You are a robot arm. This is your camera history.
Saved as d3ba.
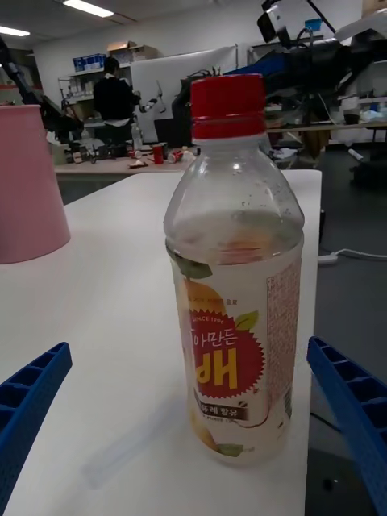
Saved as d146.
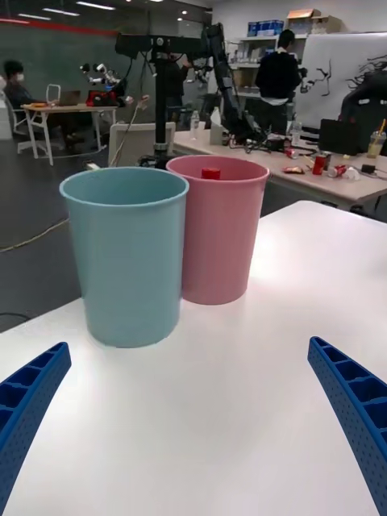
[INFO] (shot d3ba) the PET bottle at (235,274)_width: 6.2 centimetres.
